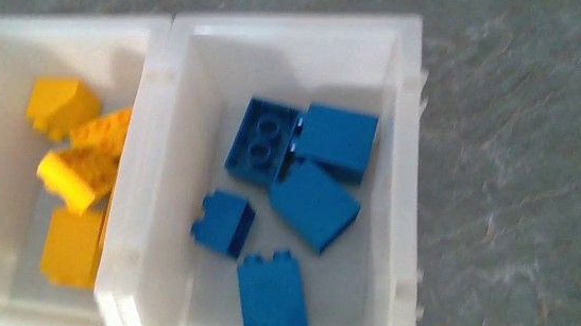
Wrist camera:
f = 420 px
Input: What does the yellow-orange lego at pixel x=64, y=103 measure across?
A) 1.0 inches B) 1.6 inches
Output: B
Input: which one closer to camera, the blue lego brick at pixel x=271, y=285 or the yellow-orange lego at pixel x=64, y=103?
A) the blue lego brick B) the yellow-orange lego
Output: A
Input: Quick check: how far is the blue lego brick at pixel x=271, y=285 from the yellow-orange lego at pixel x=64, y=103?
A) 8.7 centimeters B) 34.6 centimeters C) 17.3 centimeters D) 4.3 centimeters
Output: C
